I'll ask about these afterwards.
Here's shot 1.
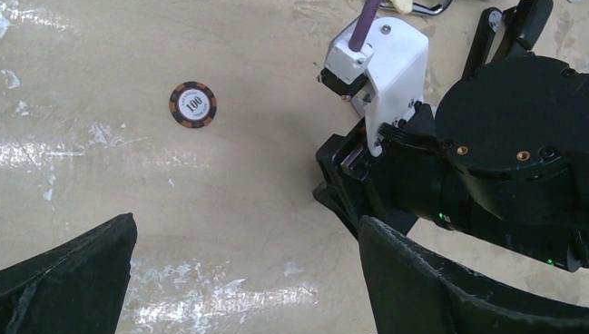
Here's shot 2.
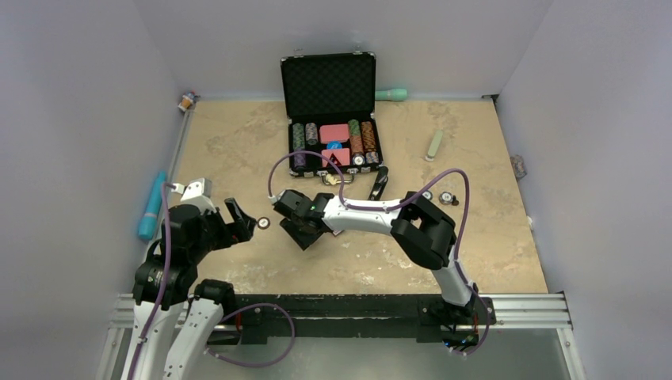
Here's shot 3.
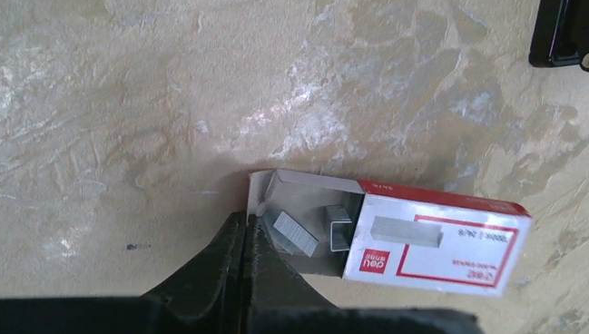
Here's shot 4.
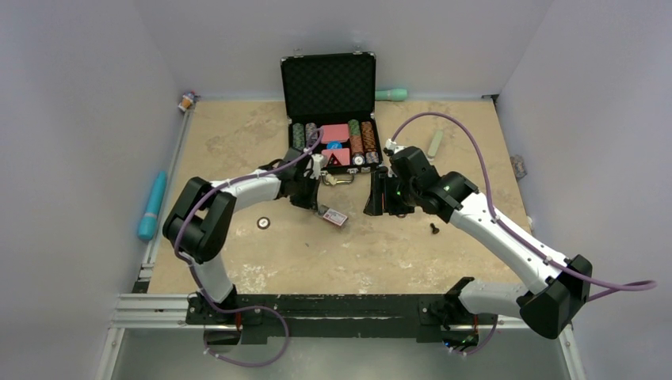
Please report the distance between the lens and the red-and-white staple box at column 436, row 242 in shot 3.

15.0 centimeters.

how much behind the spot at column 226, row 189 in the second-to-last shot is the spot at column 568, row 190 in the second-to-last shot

8.1 centimeters.

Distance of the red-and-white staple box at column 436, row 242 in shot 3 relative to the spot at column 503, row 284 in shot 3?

3.6 centimeters.

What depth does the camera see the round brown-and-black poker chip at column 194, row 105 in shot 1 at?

32.4 centimeters.

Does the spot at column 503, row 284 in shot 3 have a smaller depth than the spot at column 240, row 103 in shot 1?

Yes.

